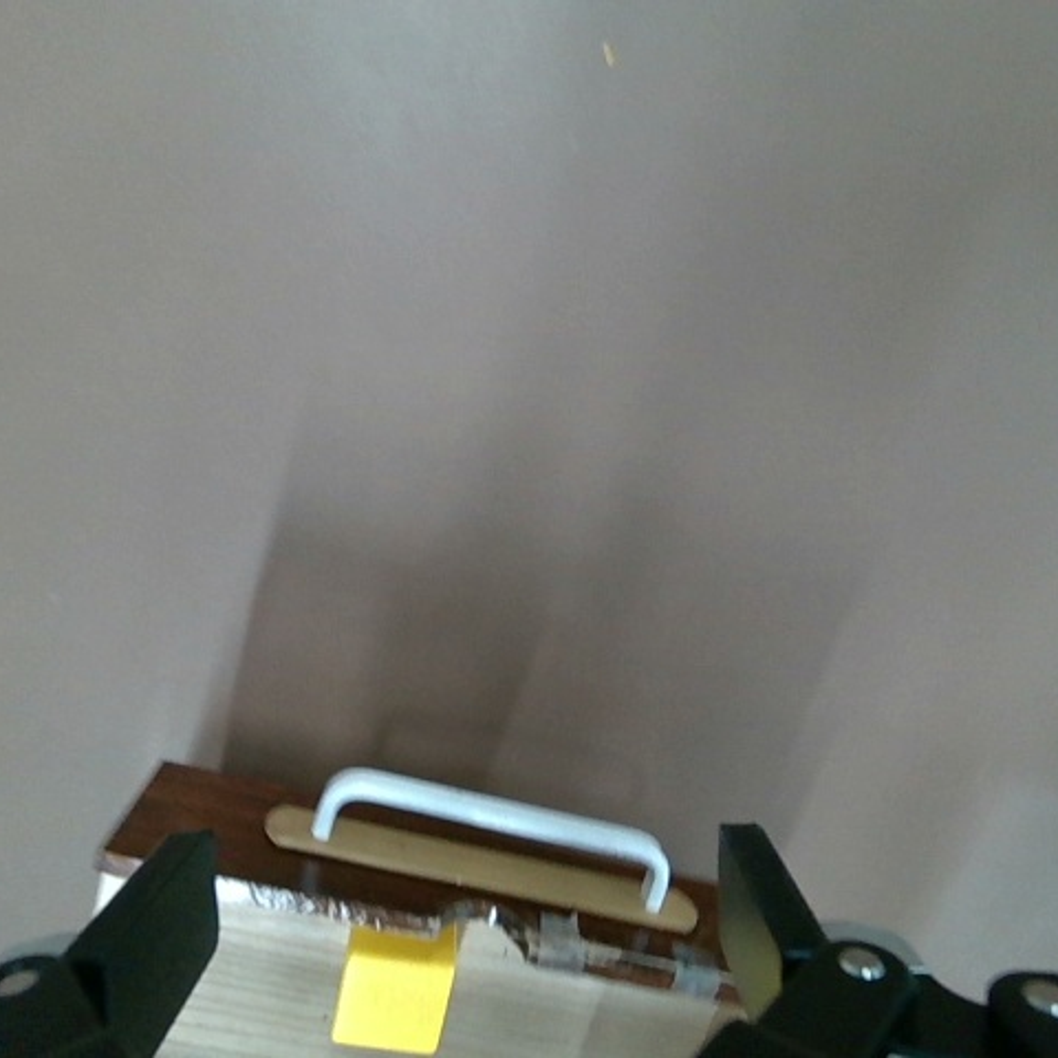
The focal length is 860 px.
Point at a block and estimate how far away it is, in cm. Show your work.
Position in the image: (397, 990)
Opposite edges: (343, 976), (450, 994)
Size in pixels = √((450 - 343)² + (994 - 976)²) = 109 px
Physical size ≈ 4.8 cm
Depth = focal length · physical size / size in pixels = 860 · 4.8 / 109 = 37.9 cm
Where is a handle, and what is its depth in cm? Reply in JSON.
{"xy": [490, 810], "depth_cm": 38.7}
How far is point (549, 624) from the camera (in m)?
0.52
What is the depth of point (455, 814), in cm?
38.3
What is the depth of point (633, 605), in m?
0.52
